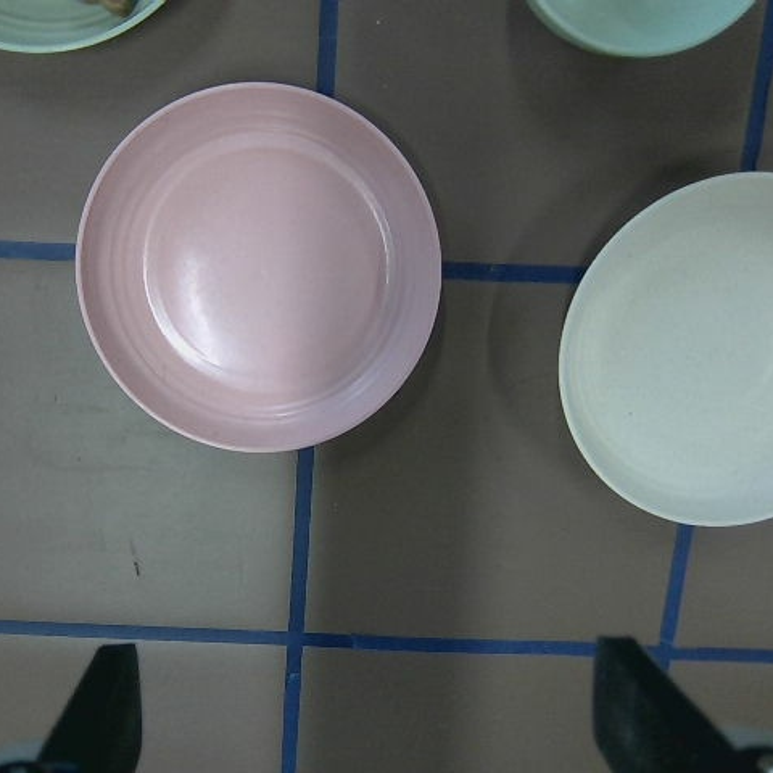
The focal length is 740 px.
The pink plate at pixel (258, 240) sits 30.8 cm from the gripper's fingertips.
Compared with the fingertips, the white plate at pixel (688, 342) sits off to the side by 21.4 cm to the right.
The white plate at pixel (688, 342) has a depth from the camera of 43.9 cm.
